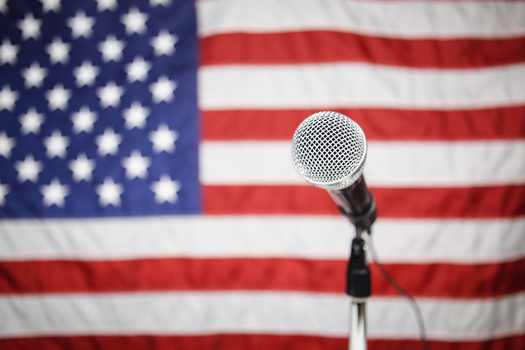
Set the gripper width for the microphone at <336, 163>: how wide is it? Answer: 4.4 centimeters.
